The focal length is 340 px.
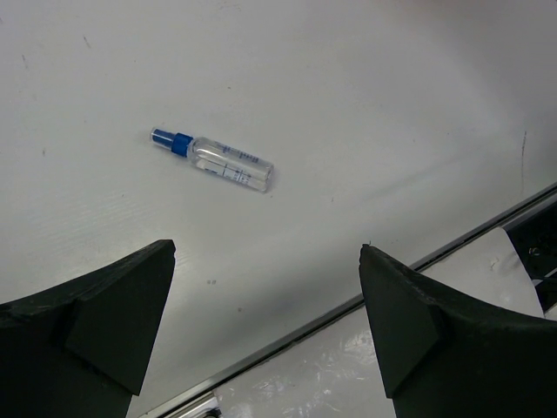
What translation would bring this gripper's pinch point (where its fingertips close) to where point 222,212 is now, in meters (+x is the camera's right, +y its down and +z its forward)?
(-0.054, -0.017, 0.216)

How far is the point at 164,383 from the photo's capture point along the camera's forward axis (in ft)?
1.045

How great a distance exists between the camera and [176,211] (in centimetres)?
35.4

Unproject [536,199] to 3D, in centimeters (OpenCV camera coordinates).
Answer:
(36.0, -1.7, 47.1)

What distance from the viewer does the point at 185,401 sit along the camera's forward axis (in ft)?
1.050

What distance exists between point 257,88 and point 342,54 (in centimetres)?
13.0

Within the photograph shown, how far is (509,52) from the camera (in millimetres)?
517

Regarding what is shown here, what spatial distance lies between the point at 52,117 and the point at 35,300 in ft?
1.095

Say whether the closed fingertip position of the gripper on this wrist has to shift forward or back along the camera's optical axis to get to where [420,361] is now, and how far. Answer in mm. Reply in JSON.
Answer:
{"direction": "back", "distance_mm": 65}

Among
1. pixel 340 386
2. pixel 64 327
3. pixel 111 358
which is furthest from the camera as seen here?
pixel 340 386

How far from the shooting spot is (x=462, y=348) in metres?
0.065

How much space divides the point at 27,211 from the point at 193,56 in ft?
0.786

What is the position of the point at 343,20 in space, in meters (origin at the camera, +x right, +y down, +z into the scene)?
(0.087, -0.258, 0.456)

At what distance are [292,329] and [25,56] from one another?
0.397 meters

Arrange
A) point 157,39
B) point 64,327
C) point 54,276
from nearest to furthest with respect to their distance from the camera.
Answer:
point 64,327 → point 54,276 → point 157,39

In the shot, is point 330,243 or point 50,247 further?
point 330,243

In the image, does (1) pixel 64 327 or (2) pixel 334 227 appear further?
(2) pixel 334 227

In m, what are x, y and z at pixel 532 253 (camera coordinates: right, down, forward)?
(0.326, 0.054, 0.435)

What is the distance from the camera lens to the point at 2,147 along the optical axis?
0.327 meters

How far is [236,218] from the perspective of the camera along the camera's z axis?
0.367 metres

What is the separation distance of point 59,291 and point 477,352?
9.8 cm

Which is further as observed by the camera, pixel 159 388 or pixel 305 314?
pixel 305 314

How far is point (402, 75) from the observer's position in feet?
1.509

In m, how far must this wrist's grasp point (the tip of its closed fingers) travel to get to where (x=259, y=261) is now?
0.217

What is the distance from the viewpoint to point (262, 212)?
0.375 m

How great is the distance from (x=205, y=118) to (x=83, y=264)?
19.5cm

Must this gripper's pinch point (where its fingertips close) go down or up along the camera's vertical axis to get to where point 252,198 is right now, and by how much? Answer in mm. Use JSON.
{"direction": "up", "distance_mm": 31}
